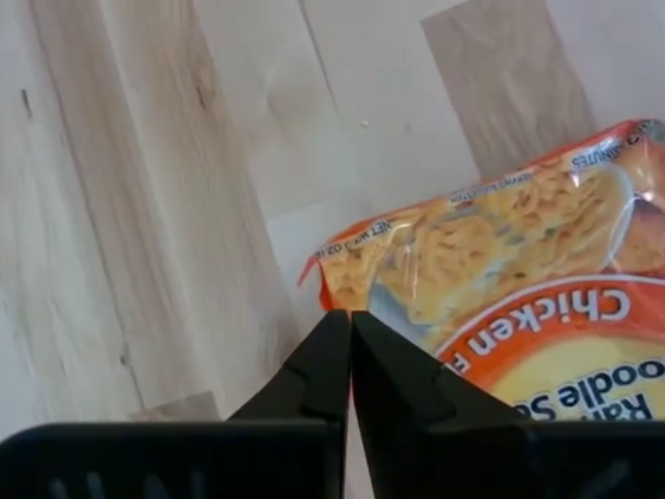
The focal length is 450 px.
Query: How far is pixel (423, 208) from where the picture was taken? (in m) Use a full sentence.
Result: From the lens, pixel (423, 208) is about 0.161 metres away.
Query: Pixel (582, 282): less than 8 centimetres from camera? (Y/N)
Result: N
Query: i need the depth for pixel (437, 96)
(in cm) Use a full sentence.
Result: Looking through the camera, pixel (437, 96) is about 18.8 centimetres away.
